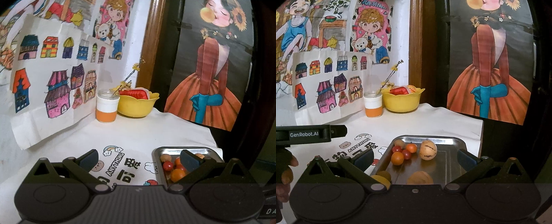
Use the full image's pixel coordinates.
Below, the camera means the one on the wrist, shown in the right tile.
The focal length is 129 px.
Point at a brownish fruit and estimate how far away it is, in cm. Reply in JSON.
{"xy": [399, 143], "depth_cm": 33.5}
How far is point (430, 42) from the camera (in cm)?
68.0
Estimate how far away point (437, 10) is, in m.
0.648
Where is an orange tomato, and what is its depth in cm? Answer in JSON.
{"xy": [397, 158], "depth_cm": 27.1}
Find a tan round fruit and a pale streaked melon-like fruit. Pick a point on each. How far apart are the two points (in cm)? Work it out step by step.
Tan round fruit: pixel (420, 178), depth ≈ 19.0 cm
Pale streaked melon-like fruit: pixel (428, 149), depth ≈ 27.9 cm
Gap across the image ≈ 3.4 cm
Depth gap = 27.9 - 19.0 = 8.9 cm
Distance = √(gap across the image² + depth gap²) = √(3.4² + 8.9²) = 9.5 cm
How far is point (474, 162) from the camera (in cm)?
8.9
